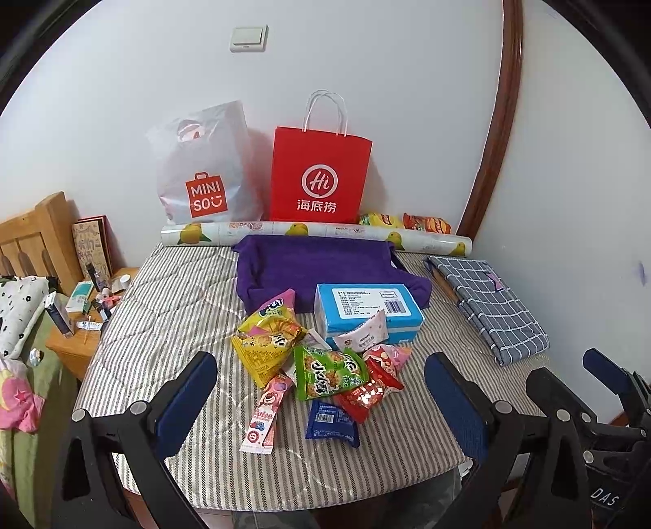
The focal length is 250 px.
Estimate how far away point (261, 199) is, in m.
0.605
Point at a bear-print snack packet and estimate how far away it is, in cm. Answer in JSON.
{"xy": [324, 373], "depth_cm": 25.5}
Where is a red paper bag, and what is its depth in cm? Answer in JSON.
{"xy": [317, 168], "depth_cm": 52.7}
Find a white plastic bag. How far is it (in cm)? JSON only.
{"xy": [202, 151], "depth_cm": 41.9}
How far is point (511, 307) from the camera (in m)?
0.482
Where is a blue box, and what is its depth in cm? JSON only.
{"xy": [342, 307], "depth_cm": 34.8}
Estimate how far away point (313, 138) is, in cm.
48.3
